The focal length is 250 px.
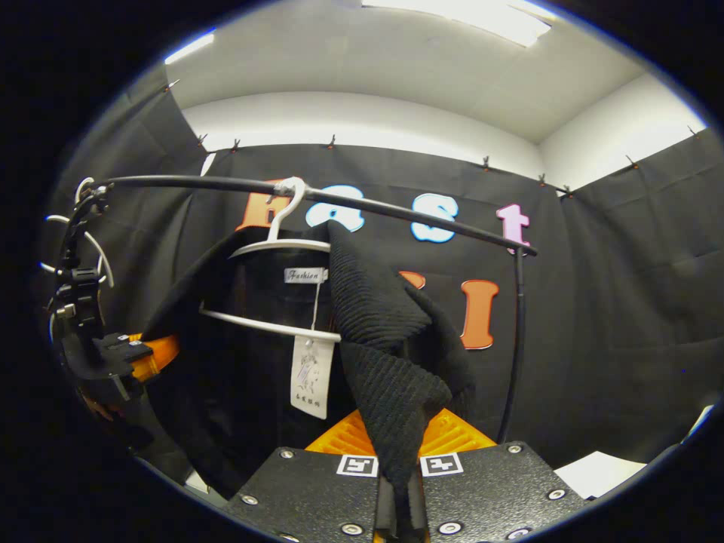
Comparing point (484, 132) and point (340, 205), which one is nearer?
point (340, 205)

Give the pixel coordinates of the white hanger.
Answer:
[271,245]

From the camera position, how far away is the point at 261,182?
0.281m

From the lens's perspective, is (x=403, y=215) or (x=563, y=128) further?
(x=563, y=128)

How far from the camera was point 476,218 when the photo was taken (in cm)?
99.1

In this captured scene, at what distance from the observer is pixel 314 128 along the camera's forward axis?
165.7 cm

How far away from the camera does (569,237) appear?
3.145ft

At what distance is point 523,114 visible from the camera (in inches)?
63.15

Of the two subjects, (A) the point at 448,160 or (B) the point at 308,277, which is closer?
(B) the point at 308,277

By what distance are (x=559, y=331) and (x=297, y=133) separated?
2294 millimetres

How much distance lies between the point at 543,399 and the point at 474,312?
2.071ft

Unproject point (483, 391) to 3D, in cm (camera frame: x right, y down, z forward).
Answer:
(46.5, 54.6, 75.5)

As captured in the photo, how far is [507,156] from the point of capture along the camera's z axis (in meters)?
1.757

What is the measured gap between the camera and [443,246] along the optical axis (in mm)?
949

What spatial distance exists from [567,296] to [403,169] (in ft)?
3.614

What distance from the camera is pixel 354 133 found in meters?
1.735

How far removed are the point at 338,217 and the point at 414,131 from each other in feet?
4.951

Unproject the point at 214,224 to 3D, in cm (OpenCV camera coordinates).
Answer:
(-68.6, -24.5, 94.2)
